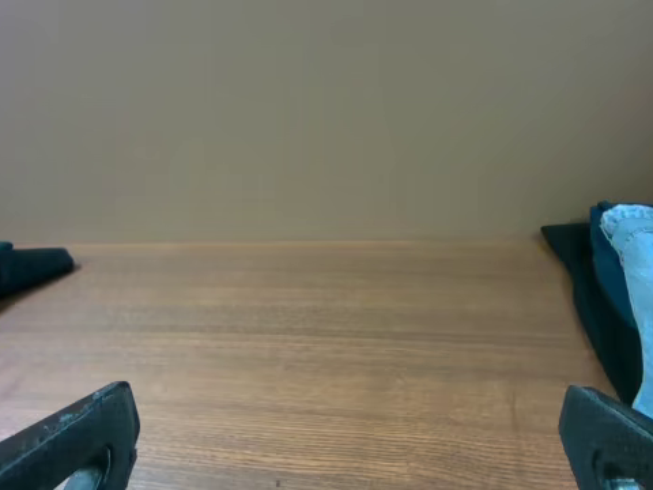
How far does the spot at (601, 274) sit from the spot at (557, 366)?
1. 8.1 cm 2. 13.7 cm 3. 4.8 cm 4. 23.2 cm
2. 13.7 cm
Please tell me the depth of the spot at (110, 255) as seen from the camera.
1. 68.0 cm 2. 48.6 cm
1. 68.0 cm
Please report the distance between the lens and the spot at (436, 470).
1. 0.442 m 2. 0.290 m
2. 0.290 m
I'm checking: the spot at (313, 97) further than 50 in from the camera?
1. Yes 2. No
2. No
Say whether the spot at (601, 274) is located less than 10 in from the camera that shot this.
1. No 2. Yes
1. No
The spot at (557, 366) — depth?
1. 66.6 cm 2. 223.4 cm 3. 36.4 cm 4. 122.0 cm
3. 36.4 cm
